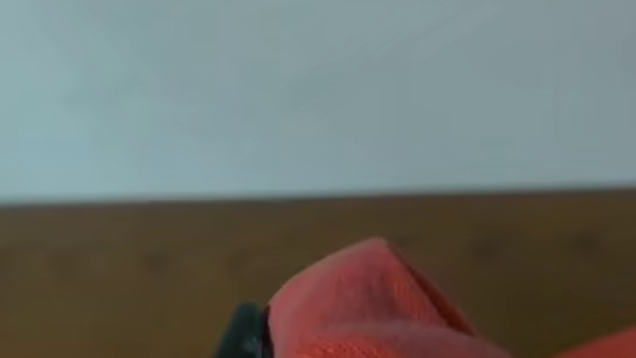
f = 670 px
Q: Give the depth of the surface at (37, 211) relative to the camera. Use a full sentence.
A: From the lens, the surface at (37, 211) is about 80.1 cm away.
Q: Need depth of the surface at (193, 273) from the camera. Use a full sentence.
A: Relative to the camera, the surface at (193, 273) sits at a depth of 66.7 cm.
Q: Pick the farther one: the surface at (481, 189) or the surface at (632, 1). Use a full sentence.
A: Between the surface at (481, 189) and the surface at (632, 1), the more distant from the lens is the surface at (481, 189).
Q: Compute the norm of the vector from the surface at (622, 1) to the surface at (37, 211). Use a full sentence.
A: Measured in 3D, the distance from the surface at (622, 1) to the surface at (37, 211) is 67.3 cm.
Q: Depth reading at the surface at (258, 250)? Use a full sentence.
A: The camera is separated from the surface at (258, 250) by 67.5 cm.
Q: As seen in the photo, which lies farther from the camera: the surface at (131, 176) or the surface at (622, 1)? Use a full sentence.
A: Comparing the surface at (622, 1) and the surface at (131, 176), the more distant object is the surface at (131, 176).
